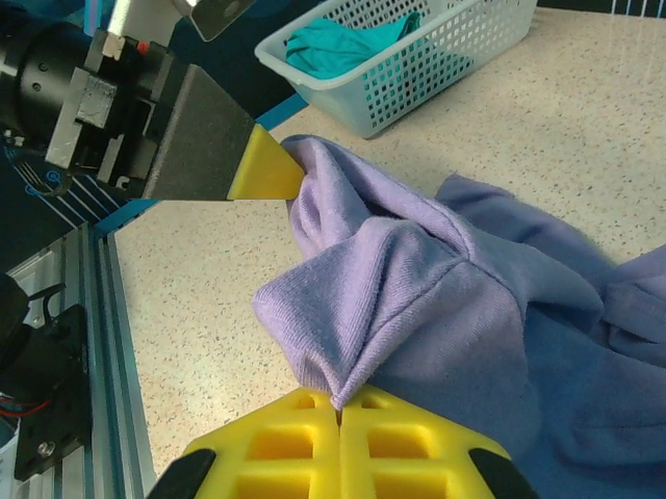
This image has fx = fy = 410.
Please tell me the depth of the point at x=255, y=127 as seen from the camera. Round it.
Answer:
0.17 m
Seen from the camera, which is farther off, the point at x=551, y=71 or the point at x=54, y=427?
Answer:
The point at x=551, y=71
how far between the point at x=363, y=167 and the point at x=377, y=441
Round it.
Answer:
0.11 m
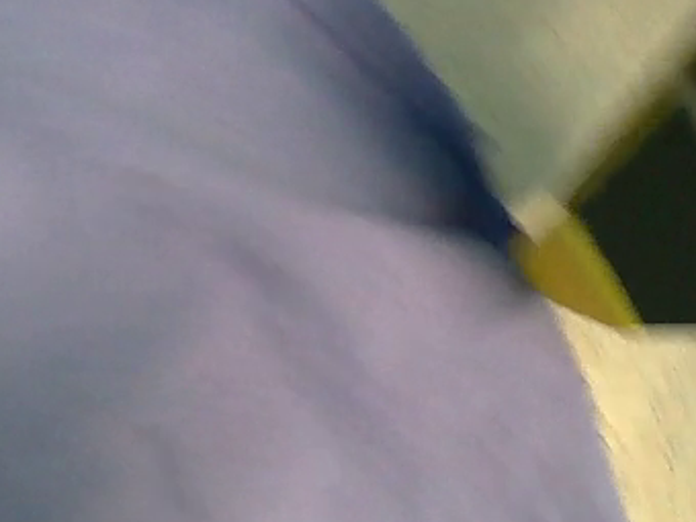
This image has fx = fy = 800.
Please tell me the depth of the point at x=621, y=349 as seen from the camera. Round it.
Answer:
0.28 m
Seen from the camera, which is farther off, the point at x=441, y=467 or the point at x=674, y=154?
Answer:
The point at x=441, y=467
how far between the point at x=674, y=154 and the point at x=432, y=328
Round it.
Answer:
0.09 m
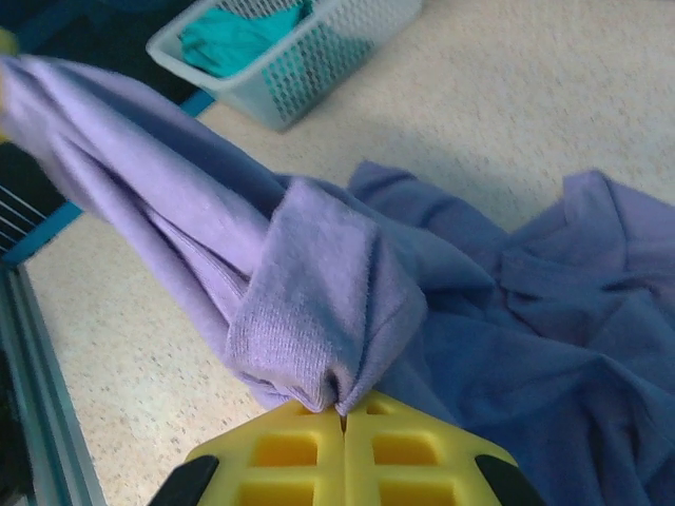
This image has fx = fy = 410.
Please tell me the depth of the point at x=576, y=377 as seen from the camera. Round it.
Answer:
0.21 m
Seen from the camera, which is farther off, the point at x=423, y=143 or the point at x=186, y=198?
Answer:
The point at x=423, y=143
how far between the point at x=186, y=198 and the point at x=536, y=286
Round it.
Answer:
0.24 m
